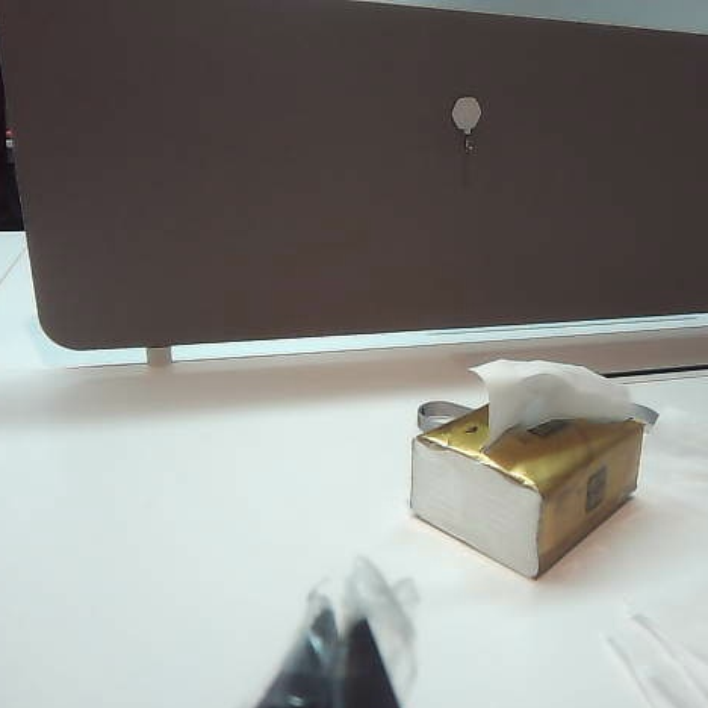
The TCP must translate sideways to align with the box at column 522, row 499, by 0.073 m to the right.
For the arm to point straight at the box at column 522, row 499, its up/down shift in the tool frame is 0.178 m down.
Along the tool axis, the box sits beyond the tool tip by 0.242 m.
